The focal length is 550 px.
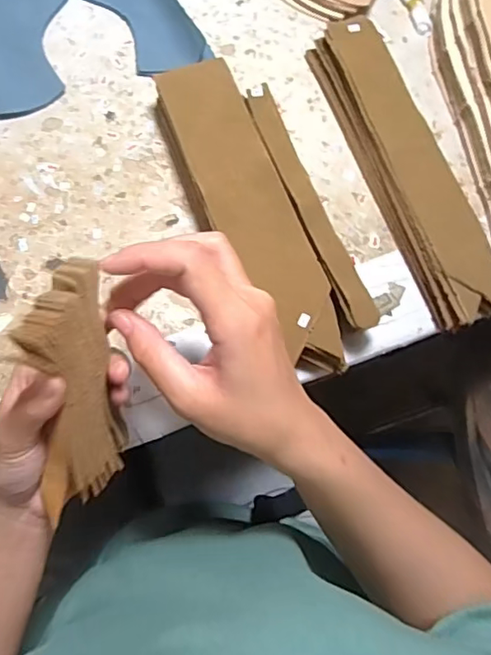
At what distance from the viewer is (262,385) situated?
262 millimetres

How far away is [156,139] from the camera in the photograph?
0.421 meters

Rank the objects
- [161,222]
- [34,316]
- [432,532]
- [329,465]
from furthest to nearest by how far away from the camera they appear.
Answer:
[161,222] → [432,532] → [329,465] → [34,316]

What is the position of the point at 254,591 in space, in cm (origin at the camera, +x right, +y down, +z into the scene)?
(0.3, 12.1, 27.3)

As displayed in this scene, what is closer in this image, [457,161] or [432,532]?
[432,532]

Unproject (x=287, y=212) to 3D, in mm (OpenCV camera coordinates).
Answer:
(28, -80, 375)

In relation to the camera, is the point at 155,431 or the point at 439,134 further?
the point at 439,134

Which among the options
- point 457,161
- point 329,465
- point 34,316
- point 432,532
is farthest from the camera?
point 457,161

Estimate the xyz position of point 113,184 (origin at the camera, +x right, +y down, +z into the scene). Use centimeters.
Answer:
(-10.4, -11.3, 40.9)

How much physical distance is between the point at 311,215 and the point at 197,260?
159 millimetres

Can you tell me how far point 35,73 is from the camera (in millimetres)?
416

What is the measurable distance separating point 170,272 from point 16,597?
0.214m

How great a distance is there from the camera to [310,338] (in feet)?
1.198

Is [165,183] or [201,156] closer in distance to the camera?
[201,156]

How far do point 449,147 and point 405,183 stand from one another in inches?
3.66

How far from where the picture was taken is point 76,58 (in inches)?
16.80

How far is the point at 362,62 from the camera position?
1.337 feet

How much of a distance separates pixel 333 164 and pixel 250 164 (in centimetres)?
8.9

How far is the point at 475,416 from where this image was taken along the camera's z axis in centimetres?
62.8

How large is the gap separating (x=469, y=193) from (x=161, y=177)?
0.244 m

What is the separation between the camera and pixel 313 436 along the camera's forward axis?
29.0 cm

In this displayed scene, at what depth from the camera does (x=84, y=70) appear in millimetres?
426

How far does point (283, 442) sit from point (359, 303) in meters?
0.126
